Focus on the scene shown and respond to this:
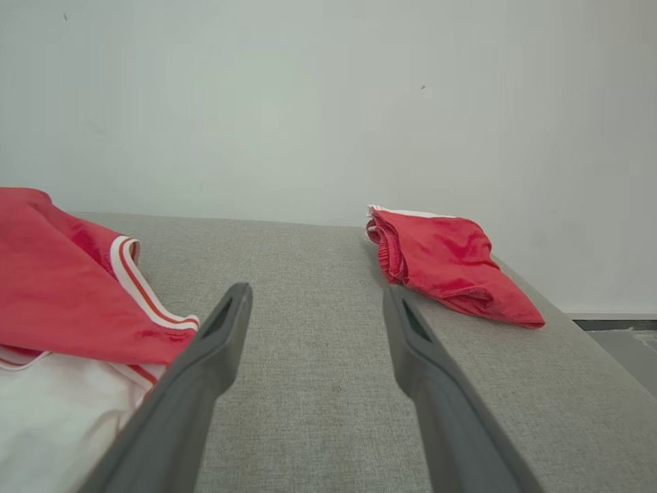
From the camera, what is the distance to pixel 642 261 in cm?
83.7

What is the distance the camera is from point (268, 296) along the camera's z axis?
11.57 inches

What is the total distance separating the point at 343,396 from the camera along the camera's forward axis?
218mm

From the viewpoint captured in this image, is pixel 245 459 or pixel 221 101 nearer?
pixel 245 459

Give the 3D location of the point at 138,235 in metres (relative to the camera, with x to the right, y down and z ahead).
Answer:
(-0.210, -0.012, 0.364)

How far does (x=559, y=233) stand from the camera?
760 millimetres

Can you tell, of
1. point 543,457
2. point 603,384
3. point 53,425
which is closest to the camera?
point 53,425

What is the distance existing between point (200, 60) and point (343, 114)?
0.801 feet

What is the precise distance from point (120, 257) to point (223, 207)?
0.404 metres

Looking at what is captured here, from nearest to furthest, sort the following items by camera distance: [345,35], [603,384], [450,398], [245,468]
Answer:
[450,398]
[245,468]
[603,384]
[345,35]

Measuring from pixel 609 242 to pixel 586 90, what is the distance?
382mm

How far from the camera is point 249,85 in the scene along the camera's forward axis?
540 mm

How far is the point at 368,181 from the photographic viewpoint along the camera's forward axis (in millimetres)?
641

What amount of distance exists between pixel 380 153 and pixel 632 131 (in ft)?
1.696

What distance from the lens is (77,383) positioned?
0.170 meters

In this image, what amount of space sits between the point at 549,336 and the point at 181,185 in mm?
588

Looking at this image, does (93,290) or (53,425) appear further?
(93,290)

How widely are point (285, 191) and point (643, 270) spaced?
936 mm

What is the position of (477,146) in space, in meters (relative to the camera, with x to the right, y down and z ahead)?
(0.280, -0.189, 0.635)

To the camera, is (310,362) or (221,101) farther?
(221,101)

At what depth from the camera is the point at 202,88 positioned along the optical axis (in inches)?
21.02

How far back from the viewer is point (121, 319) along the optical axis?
202 millimetres

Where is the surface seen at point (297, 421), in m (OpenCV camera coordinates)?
(-0.019, 0.104, 0.198)
